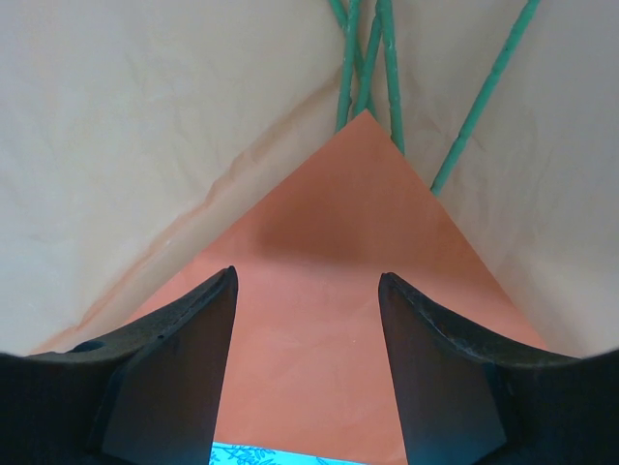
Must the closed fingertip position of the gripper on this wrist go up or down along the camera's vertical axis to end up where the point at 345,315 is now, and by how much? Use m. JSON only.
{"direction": "down", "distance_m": 0.024}

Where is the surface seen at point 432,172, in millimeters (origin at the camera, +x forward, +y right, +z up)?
(175, 56, 27)

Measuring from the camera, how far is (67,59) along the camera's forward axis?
178mm

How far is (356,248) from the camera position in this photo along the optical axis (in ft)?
0.61

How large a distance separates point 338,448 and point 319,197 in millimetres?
147

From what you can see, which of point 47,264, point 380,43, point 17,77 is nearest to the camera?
point 380,43

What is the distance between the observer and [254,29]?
16.6cm

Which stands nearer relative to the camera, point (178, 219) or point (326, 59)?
point (326, 59)

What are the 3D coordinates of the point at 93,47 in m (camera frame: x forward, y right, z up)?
(0.175, -0.102, 0.085)

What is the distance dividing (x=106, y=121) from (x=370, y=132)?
127 mm

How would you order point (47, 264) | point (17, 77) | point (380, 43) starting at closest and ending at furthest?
point (380, 43) → point (17, 77) → point (47, 264)

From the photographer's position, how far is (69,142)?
0.617 ft

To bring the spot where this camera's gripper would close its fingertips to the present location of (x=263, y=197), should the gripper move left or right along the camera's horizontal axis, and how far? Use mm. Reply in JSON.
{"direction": "left", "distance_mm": 21}

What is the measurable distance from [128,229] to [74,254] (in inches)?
1.41

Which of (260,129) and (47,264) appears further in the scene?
(47,264)

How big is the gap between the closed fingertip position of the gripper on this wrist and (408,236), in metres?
0.06

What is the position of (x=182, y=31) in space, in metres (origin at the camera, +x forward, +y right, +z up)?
(0.169, -0.058, 0.090)

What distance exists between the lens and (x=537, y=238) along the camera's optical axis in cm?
17.7

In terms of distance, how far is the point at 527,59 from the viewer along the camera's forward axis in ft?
0.52

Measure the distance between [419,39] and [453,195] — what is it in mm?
70

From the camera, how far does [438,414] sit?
0.08 metres

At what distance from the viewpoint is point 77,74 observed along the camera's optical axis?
17.9cm

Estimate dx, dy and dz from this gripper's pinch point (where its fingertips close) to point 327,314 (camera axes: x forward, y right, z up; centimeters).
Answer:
(4.9, 1.0, -2.4)

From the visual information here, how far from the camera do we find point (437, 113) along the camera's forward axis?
0.17 meters

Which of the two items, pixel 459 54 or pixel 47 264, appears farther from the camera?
pixel 47 264

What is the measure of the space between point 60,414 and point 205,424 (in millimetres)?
63

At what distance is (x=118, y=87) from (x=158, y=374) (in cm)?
15.4
